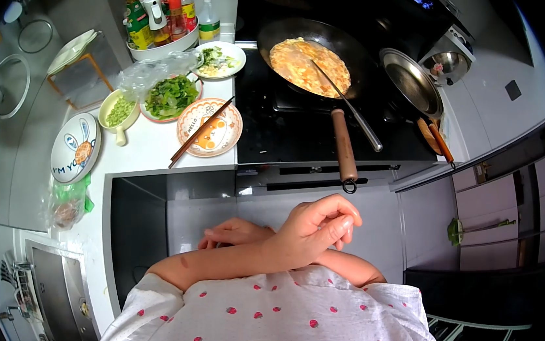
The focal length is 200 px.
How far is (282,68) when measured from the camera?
50.7cm

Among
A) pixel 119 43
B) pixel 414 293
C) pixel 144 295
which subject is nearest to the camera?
pixel 144 295

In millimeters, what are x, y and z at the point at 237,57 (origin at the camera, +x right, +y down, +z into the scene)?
(-116, -390, 604)

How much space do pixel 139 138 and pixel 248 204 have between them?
0.810 metres

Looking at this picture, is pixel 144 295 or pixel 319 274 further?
pixel 319 274

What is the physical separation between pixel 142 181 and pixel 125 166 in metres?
0.360

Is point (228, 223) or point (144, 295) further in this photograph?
point (228, 223)

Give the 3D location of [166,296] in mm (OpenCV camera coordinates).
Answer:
(-124, 148, 177)

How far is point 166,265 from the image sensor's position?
236mm

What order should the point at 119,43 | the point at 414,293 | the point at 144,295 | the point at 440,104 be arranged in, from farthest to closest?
1. the point at 440,104
2. the point at 119,43
3. the point at 414,293
4. the point at 144,295

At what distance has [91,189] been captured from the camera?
15.93 inches

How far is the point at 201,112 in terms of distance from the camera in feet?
1.713

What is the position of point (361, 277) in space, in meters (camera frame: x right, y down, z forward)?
(0.151, 0.176, 0.275)

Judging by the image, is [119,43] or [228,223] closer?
[228,223]

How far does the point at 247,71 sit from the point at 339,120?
1.271 feet

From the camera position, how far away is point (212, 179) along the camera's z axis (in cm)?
117.8

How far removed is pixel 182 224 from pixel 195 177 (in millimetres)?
310

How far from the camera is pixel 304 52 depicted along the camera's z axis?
1.809 ft

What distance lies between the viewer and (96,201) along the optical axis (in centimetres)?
39.9

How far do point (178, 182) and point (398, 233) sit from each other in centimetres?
172.7

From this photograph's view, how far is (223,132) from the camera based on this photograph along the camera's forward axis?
1.742ft

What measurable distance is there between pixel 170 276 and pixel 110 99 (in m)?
0.583

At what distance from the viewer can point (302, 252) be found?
0.191 meters
